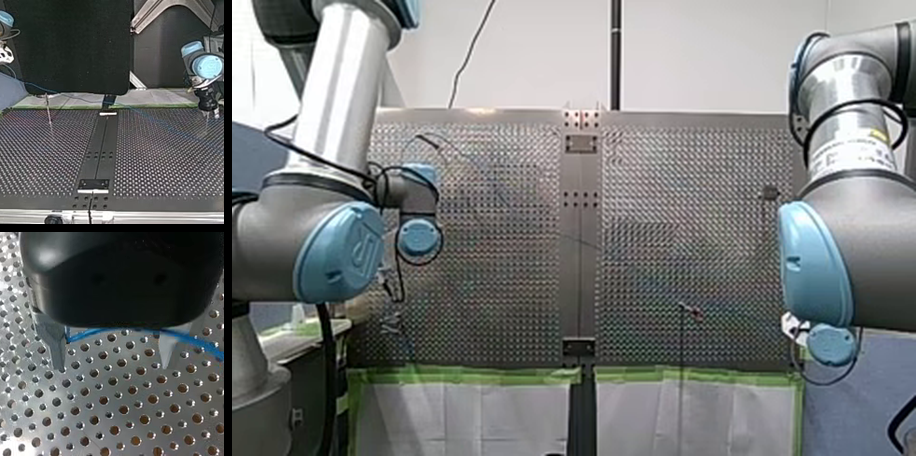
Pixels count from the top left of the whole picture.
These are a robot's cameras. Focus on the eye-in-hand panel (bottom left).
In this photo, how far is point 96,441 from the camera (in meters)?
0.25

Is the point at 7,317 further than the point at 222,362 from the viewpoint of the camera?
Yes

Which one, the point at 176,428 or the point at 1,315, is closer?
the point at 176,428

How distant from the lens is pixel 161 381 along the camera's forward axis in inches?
10.59

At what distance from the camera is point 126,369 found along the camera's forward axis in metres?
0.27

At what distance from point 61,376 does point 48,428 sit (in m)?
0.05

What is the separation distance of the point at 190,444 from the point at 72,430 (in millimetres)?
103

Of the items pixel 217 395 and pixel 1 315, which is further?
pixel 1 315

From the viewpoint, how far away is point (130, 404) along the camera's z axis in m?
0.26

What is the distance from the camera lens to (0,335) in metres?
0.29

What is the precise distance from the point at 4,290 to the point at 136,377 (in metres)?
0.18

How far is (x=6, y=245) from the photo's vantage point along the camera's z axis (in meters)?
0.34

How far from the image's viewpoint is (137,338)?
28.0cm

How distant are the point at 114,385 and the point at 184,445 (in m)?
0.08

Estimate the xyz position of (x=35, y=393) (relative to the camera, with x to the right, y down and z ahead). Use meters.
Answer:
(-0.074, 0.049, 0.270)

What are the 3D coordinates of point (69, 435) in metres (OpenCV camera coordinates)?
(-0.038, 0.082, 0.252)

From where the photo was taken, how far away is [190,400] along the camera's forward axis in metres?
0.26

